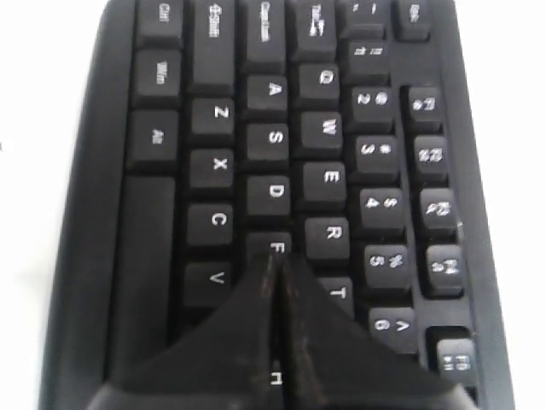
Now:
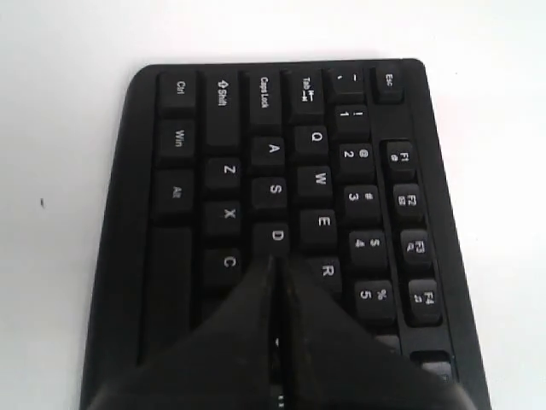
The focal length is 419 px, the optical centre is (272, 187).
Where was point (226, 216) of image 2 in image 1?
[216, 167]
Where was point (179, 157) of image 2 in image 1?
[161, 96]
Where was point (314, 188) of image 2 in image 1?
[321, 137]
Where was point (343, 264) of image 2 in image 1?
[352, 226]
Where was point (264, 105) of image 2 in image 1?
[264, 37]
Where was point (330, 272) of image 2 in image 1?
[336, 235]
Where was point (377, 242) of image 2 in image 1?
[393, 202]
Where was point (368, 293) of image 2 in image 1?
[379, 259]
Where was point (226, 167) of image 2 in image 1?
[217, 110]
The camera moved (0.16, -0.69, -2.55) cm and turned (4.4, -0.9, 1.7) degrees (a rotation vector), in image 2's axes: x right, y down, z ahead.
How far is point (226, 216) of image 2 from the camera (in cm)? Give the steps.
Match in image 1: (216, 167)
Lens distortion: small
Without the rotation = (216, 167) rotated by (-4.4, 0.9, -1.7) degrees = (223, 201)
Parallax in y = 201 − 216 = -15 px
Pixels from centre = 201 − 187 = 14 px
Depth = (focal length × move down − pixels from centre × move ahead) / parallax = (419 × (-0.69) − 14 × (-2.55)) / (-15) = (-289.11 − (-35.7)) / (-15) = -253.41 / (-15) = 16.9 cm
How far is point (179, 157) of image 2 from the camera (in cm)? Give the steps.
Match in image 1: (161, 96)
Lens distortion: small
Without the rotation = (161, 96) rotated by (-4.4, 0.9, -1.7) degrees = (167, 133)
Parallax in y = 133 − 157 = -24 px
Pixels from centre = 133 − 187 = -54 px
Depth = (focal length × move down − pixels from centre × move ahead) / parallax = (419 × (-0.69) − (-54) × (-2.55)) / (-24) = (-289.11 − 137.7) / (-24) = -426.81 / (-24) = 17.8 cm
